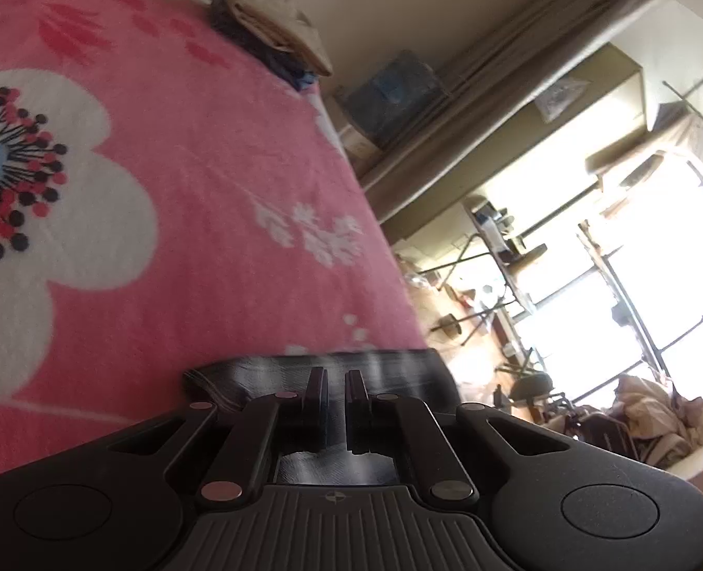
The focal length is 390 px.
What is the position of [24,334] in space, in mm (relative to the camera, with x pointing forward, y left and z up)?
(126, 144, -22)

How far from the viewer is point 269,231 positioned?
0.31 meters

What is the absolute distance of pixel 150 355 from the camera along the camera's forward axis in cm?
17.8

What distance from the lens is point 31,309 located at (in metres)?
0.13

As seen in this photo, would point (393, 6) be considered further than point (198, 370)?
Yes

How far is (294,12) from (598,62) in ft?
4.99

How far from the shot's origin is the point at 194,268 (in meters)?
0.23

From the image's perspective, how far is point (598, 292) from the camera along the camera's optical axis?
2303 millimetres

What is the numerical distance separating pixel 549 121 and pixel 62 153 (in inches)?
72.57

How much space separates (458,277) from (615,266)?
119.1 centimetres

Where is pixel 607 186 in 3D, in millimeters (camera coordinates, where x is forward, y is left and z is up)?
(1815, -1454, 559)

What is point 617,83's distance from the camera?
1277mm

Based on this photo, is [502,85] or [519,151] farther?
[519,151]

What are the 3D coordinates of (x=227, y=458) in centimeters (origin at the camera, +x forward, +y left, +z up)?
(6.9, 2.4, -3.5)

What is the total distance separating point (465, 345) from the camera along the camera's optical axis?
2.08m

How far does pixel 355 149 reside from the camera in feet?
5.07

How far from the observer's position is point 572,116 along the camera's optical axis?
1.45 metres

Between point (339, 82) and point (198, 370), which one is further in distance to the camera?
point (339, 82)

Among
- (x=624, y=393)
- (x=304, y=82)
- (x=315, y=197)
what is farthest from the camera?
(x=624, y=393)

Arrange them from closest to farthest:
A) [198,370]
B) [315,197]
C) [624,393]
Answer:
1. [198,370]
2. [315,197]
3. [624,393]

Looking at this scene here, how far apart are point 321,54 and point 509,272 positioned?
136.3 cm

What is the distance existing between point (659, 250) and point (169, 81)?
2.79m

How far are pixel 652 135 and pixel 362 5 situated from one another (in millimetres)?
1644
